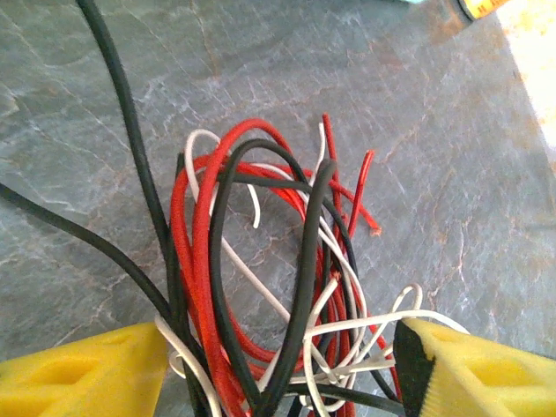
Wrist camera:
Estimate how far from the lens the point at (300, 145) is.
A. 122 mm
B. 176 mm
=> B
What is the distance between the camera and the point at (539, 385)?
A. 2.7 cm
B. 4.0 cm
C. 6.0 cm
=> C
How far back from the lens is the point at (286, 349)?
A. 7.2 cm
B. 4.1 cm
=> A
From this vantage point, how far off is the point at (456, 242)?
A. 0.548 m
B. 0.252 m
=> B
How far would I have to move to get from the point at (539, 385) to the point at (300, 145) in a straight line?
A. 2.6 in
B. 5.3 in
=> B
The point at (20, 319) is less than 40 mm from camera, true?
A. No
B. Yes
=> A
